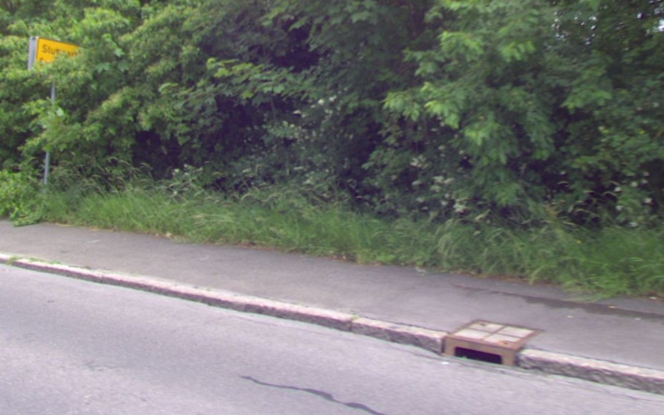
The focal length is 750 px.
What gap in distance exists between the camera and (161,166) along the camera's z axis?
11844mm

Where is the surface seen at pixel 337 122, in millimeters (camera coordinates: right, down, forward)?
(80, -1210, 11025)

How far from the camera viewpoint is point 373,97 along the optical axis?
9.40 m

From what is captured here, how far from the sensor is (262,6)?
32.0 ft

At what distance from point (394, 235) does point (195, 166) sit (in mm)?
4862

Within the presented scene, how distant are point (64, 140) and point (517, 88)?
721 centimetres

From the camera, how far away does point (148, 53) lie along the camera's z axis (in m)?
10.7

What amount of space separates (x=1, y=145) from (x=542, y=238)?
10.5m

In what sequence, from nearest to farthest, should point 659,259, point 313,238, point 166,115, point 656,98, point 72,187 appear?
point 659,259 → point 656,98 → point 313,238 → point 166,115 → point 72,187

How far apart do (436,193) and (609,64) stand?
2.23 m

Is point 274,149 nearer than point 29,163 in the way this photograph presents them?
Yes

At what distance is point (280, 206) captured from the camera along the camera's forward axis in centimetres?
969

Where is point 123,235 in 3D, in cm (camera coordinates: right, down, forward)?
(-283, 37, 1010)

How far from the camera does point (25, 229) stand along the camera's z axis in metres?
11.2

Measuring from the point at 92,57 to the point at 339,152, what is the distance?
161 inches

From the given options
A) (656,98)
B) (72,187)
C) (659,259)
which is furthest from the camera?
(72,187)

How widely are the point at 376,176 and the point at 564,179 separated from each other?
7.06ft

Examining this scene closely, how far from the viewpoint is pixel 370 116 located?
9.17 m

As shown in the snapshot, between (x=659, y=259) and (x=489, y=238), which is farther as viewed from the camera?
(x=489, y=238)

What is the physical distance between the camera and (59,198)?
1190cm

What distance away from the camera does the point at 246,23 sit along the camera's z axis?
9532 millimetres

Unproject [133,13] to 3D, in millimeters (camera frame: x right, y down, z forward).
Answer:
(-3218, -3046, 11791)

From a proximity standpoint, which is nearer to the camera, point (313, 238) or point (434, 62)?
point (434, 62)
